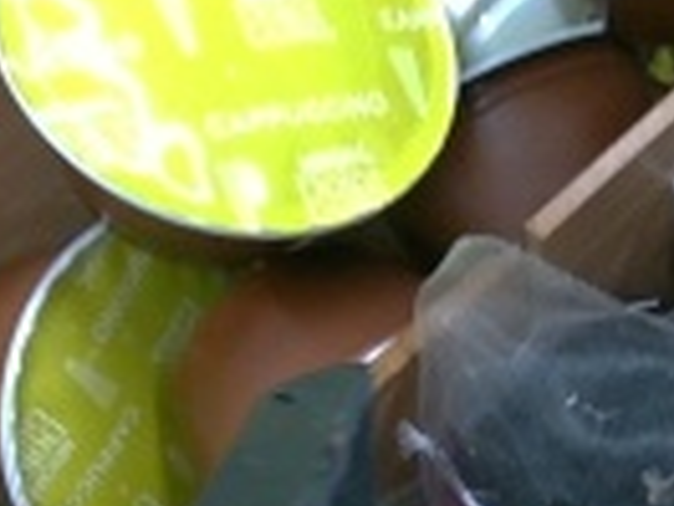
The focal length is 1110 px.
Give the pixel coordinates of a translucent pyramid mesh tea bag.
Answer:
[594, 467]

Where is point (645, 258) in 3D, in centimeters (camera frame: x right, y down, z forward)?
(3.9, 0.1, 13.6)

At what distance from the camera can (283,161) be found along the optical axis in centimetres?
12.7

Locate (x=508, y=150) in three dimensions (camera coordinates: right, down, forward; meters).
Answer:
(0.022, -0.013, 0.143)

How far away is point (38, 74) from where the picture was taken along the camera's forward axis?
0.404 feet

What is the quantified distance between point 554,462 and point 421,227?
0.04m

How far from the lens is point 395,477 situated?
0.12m

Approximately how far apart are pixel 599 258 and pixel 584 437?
0.084 ft

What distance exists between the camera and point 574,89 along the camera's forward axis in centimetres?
14.5

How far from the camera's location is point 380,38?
0.14 m

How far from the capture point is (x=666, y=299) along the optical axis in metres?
0.14

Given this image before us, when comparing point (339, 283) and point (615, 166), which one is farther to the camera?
point (339, 283)

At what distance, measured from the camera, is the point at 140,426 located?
153 mm

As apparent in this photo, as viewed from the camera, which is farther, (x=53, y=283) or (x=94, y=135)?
(x=53, y=283)

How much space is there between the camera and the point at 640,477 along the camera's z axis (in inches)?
4.33

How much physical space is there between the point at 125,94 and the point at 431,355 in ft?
0.14
